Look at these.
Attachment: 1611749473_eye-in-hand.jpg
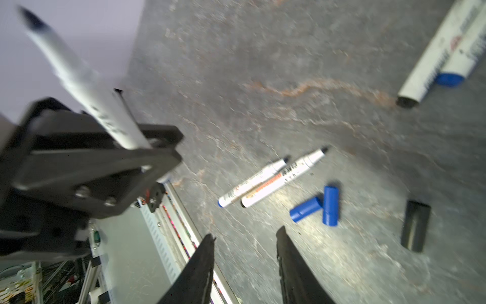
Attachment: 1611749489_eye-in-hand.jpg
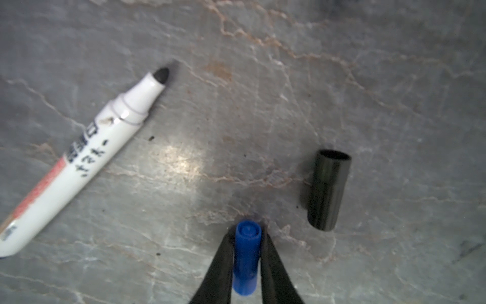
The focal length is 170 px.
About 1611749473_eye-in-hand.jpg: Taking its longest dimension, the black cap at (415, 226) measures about 36 millimeters.
